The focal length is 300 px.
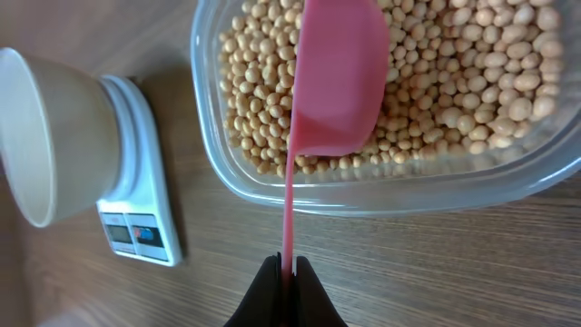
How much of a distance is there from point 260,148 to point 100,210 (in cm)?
34.7

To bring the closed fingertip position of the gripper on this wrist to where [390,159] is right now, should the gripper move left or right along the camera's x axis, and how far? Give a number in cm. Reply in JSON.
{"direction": "right", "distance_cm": 4.5}

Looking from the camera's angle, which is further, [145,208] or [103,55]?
[103,55]

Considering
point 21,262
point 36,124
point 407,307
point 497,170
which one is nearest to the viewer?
point 497,170

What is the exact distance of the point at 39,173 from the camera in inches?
13.28

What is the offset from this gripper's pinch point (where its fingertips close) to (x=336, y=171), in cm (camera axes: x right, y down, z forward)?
(2.3, -3.1, 4.1)

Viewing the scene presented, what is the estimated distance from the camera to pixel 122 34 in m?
0.343

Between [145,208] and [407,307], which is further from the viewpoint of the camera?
[145,208]

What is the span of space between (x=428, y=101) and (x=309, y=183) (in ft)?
0.201

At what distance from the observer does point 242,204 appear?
255mm

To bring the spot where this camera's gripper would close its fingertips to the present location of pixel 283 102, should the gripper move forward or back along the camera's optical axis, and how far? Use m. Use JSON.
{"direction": "forward", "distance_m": 0.045}

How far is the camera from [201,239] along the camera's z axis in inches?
11.71

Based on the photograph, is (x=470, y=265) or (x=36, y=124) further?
(x=36, y=124)

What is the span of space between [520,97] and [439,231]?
3.27 inches

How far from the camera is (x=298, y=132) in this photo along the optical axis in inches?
4.32

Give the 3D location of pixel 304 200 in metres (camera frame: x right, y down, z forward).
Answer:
(0.007, 0.016, 0.128)

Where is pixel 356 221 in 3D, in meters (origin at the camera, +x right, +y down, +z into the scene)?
(0.045, 0.038, 0.192)

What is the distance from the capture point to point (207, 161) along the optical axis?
0.277 meters

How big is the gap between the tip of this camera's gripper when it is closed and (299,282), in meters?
0.022

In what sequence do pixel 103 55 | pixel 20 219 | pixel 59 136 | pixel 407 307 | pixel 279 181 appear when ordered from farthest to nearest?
1. pixel 20 219
2. pixel 103 55
3. pixel 59 136
4. pixel 407 307
5. pixel 279 181

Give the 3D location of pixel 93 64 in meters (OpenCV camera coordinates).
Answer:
(-0.267, -0.134, 0.400)

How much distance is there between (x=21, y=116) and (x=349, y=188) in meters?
0.388

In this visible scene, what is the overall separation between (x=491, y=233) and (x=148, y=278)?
1.263ft

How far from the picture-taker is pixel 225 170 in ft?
0.499

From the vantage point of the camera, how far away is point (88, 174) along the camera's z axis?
26.1 centimetres

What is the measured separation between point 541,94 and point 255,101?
11.4 centimetres

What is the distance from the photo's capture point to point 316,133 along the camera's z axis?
111 mm
